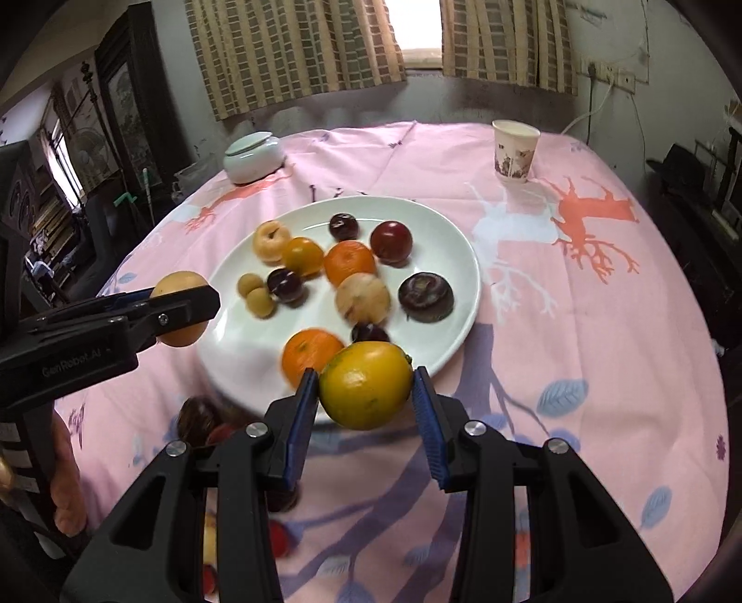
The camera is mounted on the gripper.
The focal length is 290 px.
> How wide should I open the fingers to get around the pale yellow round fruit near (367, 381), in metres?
0.037 m
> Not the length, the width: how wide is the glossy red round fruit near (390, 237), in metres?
0.038 m
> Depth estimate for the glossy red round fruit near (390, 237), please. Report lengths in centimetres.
24.8 cm
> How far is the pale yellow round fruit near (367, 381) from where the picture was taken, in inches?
4.1 in
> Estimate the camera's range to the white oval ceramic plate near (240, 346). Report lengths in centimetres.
23.4 cm
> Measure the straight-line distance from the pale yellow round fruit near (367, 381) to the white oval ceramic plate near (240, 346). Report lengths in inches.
6.8 in
